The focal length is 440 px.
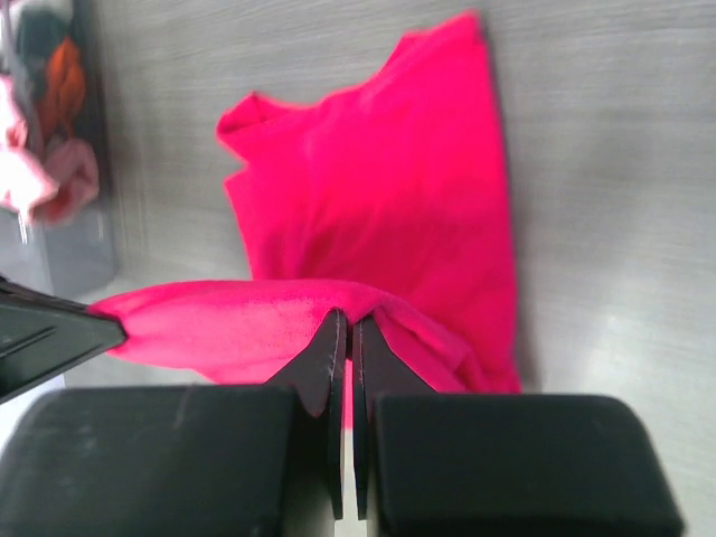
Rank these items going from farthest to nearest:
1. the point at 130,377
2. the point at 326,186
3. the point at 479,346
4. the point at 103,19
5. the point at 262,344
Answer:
the point at 130,377
the point at 103,19
the point at 326,186
the point at 479,346
the point at 262,344

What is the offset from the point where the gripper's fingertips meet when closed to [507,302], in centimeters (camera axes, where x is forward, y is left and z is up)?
(10.8, -9.0, -0.2)

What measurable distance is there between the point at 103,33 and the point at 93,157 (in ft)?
0.406

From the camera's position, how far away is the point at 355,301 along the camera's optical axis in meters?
0.142

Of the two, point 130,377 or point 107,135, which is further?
point 130,377

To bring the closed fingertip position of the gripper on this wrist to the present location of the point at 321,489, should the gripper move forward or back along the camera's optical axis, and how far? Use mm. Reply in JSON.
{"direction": "back", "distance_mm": 87}

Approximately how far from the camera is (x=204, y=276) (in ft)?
1.381

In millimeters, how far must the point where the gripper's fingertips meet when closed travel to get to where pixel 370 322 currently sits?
24

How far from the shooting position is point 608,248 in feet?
0.737

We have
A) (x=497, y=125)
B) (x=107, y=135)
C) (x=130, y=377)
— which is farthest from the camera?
(x=130, y=377)

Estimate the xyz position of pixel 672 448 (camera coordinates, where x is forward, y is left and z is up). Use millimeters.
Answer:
(227, -164, -94)

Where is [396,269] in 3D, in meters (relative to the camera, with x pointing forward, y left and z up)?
(0.295, -0.025, -0.001)

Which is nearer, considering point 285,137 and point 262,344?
point 262,344

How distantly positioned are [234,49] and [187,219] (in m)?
0.161

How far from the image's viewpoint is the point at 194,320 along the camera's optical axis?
217mm

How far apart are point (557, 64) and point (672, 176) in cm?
7.8

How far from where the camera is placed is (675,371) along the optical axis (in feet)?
0.719

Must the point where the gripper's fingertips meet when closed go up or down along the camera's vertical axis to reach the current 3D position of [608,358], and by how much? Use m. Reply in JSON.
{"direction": "down", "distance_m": 0.031}

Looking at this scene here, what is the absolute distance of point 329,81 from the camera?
0.297 meters

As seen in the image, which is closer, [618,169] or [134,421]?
[134,421]

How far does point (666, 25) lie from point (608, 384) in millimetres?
178

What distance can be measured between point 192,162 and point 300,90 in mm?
141

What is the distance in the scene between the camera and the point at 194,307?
8.40 inches

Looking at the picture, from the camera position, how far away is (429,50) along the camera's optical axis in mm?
249

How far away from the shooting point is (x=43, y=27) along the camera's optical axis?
41.1cm

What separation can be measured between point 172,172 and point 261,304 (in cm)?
28.8

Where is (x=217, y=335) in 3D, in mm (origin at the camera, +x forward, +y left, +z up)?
(211, 69, -32)
